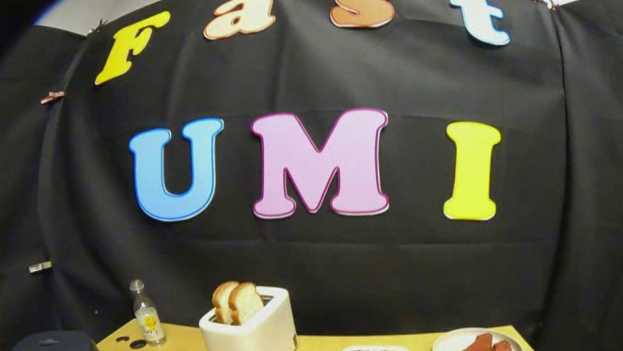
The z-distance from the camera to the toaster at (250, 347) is four hundred forty-two millimetres.
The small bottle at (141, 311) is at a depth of six hundred twelve millimetres.
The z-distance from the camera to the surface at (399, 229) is seven hundred forty-five millimetres.
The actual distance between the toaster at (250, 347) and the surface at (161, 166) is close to six hundred twenty-nine millimetres.
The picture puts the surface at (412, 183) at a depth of seven hundred fifty-six millimetres.
